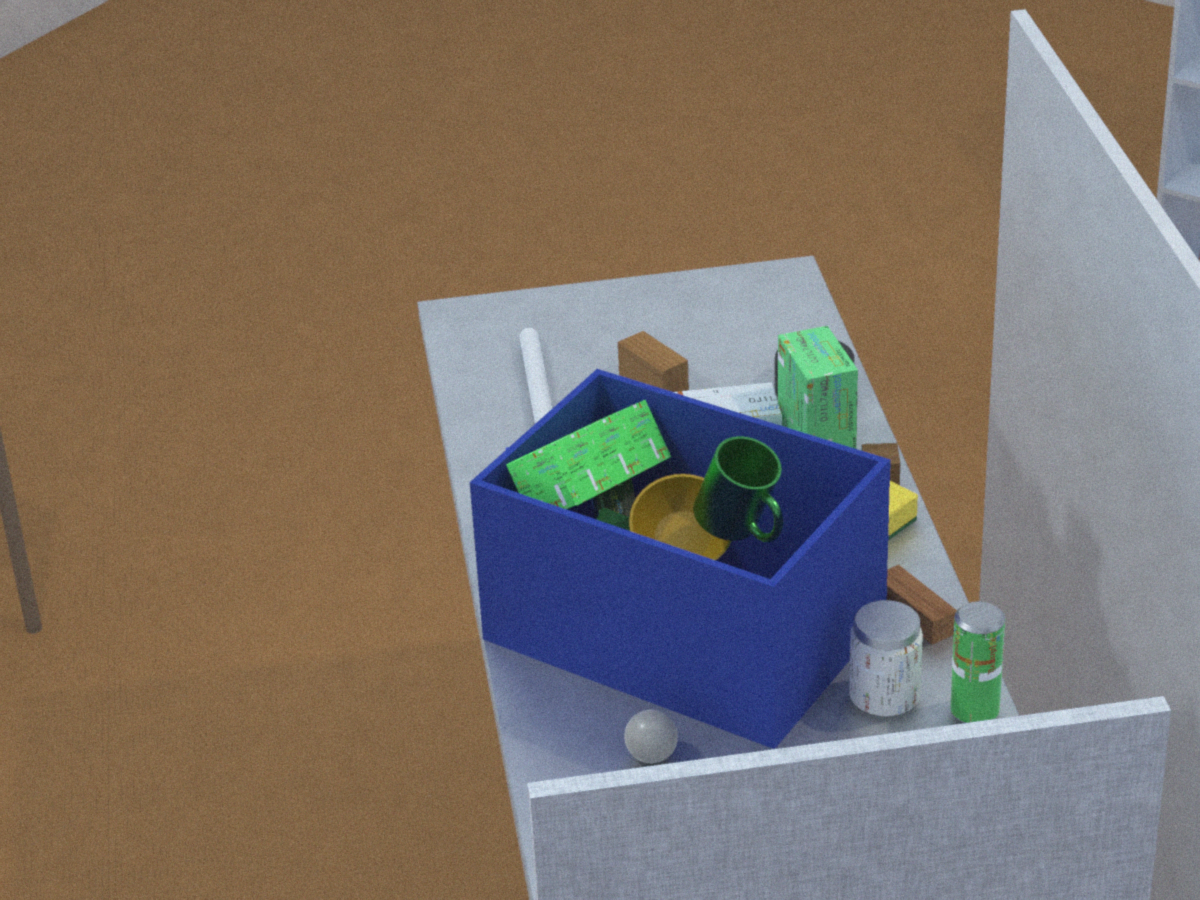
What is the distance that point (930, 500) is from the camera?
4662 mm

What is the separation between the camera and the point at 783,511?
2940 mm

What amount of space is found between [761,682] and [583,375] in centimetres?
77.0

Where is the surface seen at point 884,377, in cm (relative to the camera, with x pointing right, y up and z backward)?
(55.0, 14.0, -500.0)

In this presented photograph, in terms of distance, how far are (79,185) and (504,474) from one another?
315.6cm

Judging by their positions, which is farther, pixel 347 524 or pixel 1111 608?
pixel 347 524

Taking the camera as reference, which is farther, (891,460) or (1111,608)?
(1111,608)

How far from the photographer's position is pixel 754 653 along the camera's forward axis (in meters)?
2.71

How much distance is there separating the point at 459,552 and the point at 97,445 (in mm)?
801

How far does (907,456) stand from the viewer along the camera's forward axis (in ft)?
15.68

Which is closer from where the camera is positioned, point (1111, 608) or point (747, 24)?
point (1111, 608)

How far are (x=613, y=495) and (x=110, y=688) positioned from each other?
1640 mm

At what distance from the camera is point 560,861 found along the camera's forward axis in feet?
7.54

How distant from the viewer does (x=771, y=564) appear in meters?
2.99

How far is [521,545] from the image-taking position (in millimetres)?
2828

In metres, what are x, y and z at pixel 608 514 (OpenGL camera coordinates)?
(0.010, -0.072, -2.904)

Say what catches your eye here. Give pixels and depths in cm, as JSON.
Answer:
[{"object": "mug", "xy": [739, 491], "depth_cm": 276.5}]

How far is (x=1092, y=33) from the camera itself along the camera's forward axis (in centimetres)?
619.1
